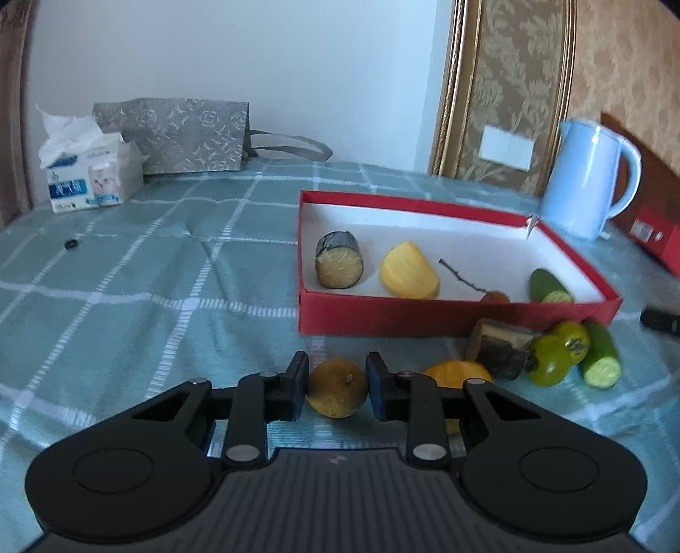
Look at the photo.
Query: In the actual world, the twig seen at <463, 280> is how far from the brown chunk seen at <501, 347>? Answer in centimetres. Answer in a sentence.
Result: That's roughly 11.6 centimetres.
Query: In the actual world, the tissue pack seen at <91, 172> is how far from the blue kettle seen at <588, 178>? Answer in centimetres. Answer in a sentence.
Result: That's roughly 83.2 centimetres.
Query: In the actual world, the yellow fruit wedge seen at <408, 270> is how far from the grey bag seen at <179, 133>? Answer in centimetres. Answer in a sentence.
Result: That's roughly 43.2 centimetres.
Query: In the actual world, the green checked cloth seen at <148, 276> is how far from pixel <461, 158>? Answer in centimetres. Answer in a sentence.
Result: That's roughly 74.2 centimetres.
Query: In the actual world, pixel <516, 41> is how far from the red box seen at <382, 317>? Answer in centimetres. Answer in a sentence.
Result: That's roughly 84.8 centimetres.
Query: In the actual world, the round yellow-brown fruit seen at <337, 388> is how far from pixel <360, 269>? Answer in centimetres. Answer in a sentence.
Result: That's roughly 12.1 centimetres.
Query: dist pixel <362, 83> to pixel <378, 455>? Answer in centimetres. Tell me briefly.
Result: Straight line: 81.5 centimetres.
